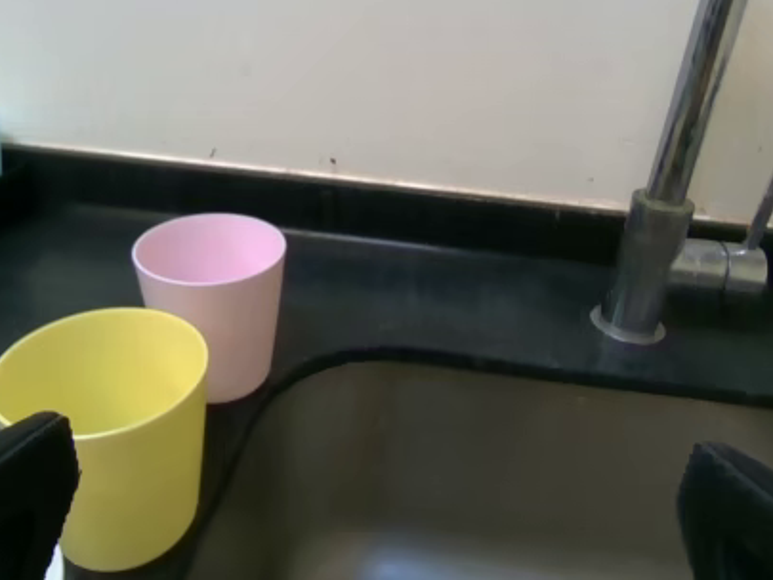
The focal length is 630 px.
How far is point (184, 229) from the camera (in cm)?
34.1
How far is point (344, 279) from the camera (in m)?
0.454
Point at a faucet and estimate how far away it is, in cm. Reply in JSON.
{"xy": [667, 262], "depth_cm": 38.1}
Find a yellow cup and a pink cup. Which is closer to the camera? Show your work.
Yellow cup: pixel (105, 369), depth ≈ 27.4 cm
Pink cup: pixel (208, 256), depth ≈ 35.0 cm
Compare the depths: 27.4 < 35.0
Closer to the camera: yellow cup
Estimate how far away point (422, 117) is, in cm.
47.5
